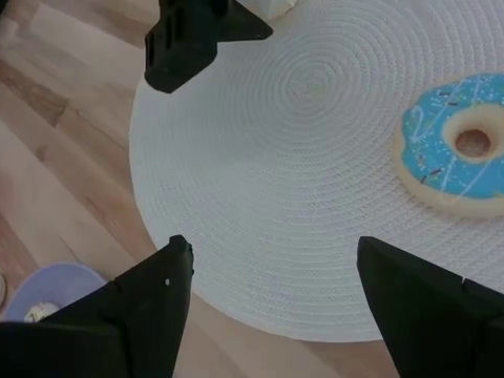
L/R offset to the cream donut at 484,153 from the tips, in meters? right by 0.117 m
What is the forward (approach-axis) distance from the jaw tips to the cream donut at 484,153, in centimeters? approximately 8.1 cm
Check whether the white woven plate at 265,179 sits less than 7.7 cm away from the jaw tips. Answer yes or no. no
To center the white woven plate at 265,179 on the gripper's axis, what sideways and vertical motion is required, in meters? right by 0.005 m, down by 0.029 m
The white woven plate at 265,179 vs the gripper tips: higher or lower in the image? higher
